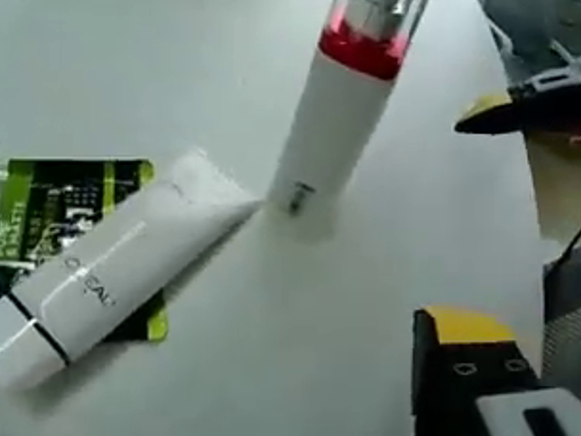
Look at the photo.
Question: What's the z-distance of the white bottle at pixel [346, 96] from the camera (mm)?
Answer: 171 millimetres

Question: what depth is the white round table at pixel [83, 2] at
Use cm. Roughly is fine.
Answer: 35 centimetres

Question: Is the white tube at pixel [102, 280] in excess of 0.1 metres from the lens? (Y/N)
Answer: Y

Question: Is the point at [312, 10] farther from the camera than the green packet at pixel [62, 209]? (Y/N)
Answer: Y

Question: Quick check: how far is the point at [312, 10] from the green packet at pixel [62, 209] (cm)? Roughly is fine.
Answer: 40 centimetres

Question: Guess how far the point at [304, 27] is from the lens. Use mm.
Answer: 424 millimetres

